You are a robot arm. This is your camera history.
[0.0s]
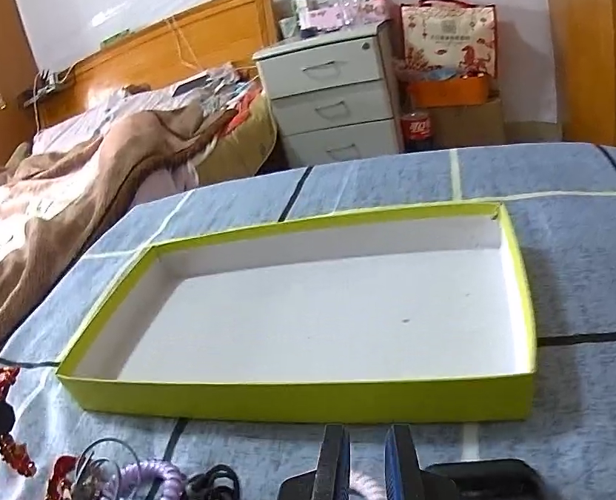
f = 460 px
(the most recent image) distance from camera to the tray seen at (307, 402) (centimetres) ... 20.0
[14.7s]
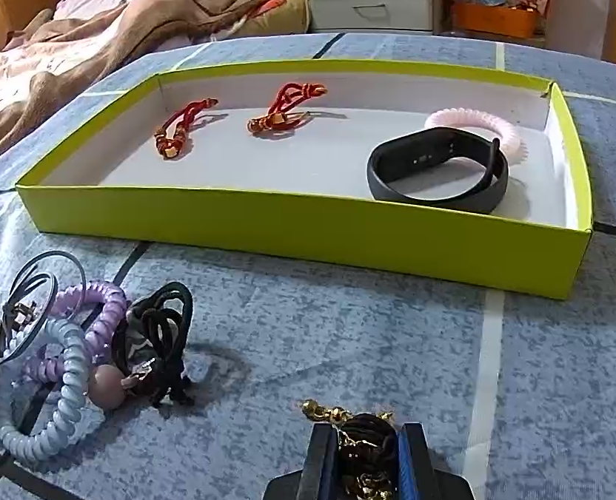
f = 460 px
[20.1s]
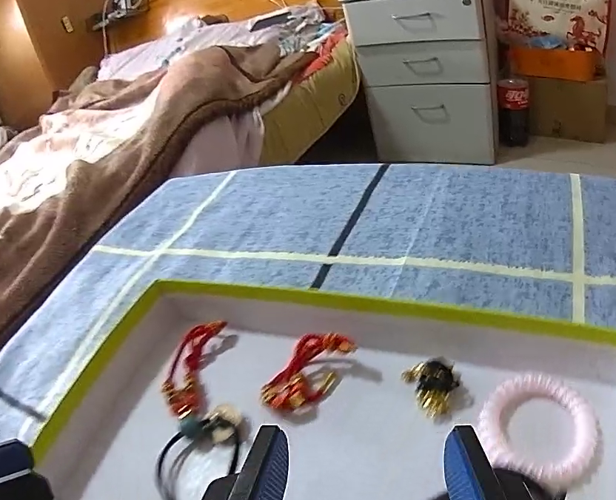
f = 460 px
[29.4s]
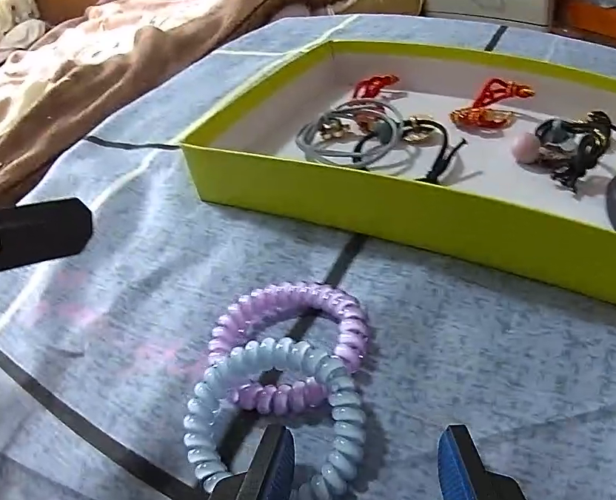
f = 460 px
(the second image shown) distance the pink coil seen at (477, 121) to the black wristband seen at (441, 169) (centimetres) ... 5.7
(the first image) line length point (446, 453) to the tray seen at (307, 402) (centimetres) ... 6.7
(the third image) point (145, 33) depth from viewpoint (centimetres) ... 200.0
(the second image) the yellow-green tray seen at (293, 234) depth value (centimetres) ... 17.0
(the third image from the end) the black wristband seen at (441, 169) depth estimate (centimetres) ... 21.4
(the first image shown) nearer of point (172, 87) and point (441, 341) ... point (441, 341)
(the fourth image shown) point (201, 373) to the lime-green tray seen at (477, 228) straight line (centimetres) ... 10.7
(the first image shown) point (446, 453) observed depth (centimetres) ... 17.7
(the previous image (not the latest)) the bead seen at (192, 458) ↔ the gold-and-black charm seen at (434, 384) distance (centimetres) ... 12.2
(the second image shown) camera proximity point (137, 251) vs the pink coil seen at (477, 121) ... point (137, 251)
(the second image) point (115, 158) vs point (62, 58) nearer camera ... point (115, 158)
